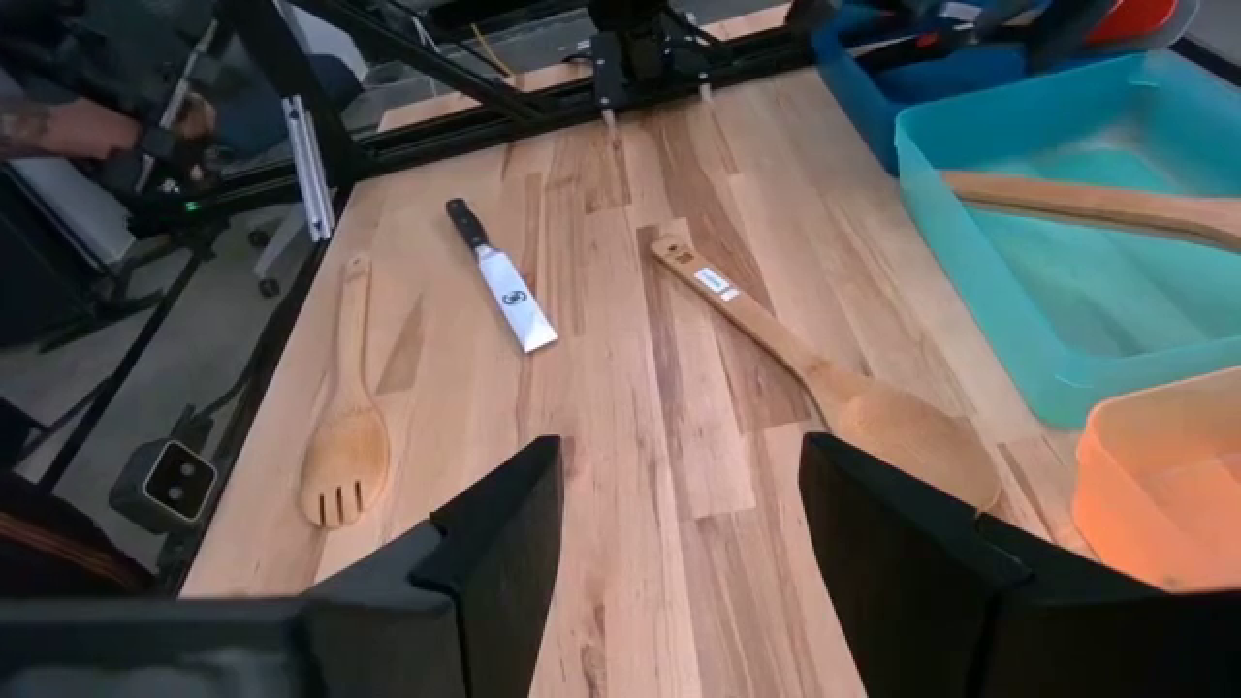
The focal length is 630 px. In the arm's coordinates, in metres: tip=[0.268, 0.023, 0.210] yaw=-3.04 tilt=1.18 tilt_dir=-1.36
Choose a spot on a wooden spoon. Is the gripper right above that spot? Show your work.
Wooden spoon: at (877, 415)
Where the gripper would land: below the image
Gap right in the image ≈ 0.076 m
Gap up in the image ≈ 0.165 m
Image right, in the arm's axes = (cos(yaw), sin(yaw)) = (cos(-3.04), sin(-3.04)) = (-0.995, -0.101)
Image up, in the arm's axes = (-sin(yaw), cos(yaw)) = (0.101, -0.995)
Move = gap right × image right + gap up × image up = 0.076 × (-0.995, -0.101) + 0.165 × (0.101, -0.995) = (-0.059, -0.172) m
Goal = tip + move = (0.268, 0.023) + (-0.059, -0.172) = (0.209, -0.149) m
Length of the move = √((-0.059)² + (-0.172)²) = 0.182 m
Lined up (within 0.02 m)? 0.182 ≥ 0.02, so no
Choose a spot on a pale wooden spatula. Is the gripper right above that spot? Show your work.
Pale wooden spatula: at (1191, 220)
Where the gripper would land: below the image
Gap right in the image ≈ 0.254 m
Gap up in the image ≈ 0.220 m
Image right, in the arm's axes = (cos(yaw), sin(yaw)) = (cos(-3.04), sin(-3.04)) = (-0.995, -0.101)
Image up, in the arm's axes = (-sin(yaw), cos(yaw)) = (0.101, -0.995)
Move = gap right × image right + gap up × image up = 0.254 × (-0.995, -0.101) + 0.220 × (0.101, -0.995) = (-0.231, -0.245) m
Goal = tip + move = (0.268, 0.023) + (-0.231, -0.245) = (0.037, -0.222) m
Length of the move = √((-0.231)² + (-0.245)²) = 0.337 m
Lined up (within 0.02 m)? 0.337 ≥ 0.02, so no
